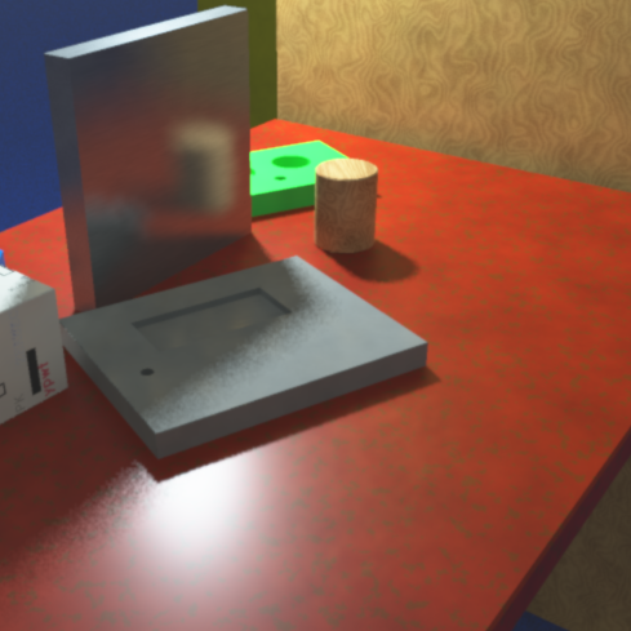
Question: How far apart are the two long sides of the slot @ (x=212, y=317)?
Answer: 0.05 m

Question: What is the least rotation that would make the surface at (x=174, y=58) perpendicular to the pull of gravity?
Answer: 90 degrees

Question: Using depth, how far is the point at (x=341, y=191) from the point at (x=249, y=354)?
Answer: 0.23 m

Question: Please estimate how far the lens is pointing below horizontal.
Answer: 28 degrees

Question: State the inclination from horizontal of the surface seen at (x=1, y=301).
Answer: 0 degrees

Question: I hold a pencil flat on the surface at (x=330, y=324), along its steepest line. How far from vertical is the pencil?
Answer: 90 degrees

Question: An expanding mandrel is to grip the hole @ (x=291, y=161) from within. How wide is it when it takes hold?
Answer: 0.04 m

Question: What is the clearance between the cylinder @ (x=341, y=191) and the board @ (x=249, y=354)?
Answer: 0.06 m

